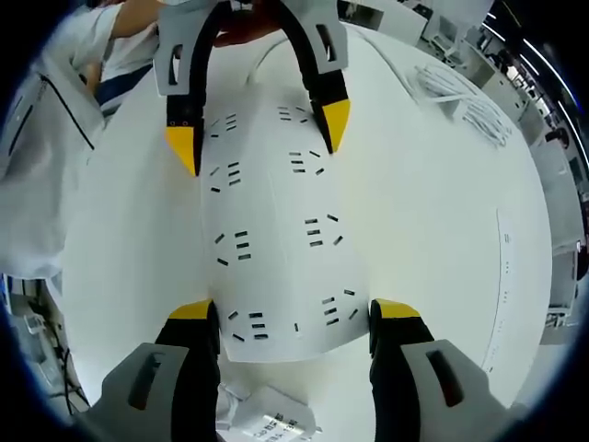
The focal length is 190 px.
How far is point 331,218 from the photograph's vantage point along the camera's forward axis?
114 mm

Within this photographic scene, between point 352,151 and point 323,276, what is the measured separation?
0.112 metres

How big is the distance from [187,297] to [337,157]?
6.43 inches

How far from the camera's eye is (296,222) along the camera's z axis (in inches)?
4.27

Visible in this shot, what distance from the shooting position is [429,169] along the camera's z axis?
0.159 metres

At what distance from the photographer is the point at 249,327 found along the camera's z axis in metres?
0.091

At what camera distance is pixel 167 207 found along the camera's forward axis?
5.37 inches

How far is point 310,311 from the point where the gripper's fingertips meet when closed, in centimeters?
3.4

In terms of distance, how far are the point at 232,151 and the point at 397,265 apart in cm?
14.7

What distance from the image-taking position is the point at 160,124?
159 mm

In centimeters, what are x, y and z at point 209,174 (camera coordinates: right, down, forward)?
(-5.7, -3.1, 12.0)

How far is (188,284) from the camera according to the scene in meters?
0.123

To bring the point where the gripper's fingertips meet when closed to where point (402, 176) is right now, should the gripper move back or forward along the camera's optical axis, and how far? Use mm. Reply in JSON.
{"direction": "forward", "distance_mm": 27}

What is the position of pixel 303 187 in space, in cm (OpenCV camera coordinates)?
(0.6, -2.0, 11.5)

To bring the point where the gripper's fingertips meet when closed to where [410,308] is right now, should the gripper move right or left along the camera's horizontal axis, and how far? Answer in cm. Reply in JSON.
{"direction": "right", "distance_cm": 5.1}

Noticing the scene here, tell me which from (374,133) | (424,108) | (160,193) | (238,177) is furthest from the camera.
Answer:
(424,108)

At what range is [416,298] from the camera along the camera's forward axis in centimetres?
12.7

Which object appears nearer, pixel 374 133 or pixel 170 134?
pixel 170 134

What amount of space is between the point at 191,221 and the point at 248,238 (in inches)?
2.43

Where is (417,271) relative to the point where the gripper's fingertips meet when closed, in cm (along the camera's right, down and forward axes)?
(9.0, -1.4, 0.6)

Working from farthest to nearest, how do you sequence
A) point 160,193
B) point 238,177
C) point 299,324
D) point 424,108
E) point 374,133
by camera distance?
point 424,108, point 374,133, point 160,193, point 238,177, point 299,324

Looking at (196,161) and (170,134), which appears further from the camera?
(196,161)

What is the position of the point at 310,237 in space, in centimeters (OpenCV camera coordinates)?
(0.9, 0.9, 10.8)

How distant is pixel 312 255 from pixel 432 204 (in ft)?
0.435

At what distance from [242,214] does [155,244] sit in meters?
0.089

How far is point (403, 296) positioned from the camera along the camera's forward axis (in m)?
0.128

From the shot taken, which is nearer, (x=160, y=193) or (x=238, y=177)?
(x=238, y=177)
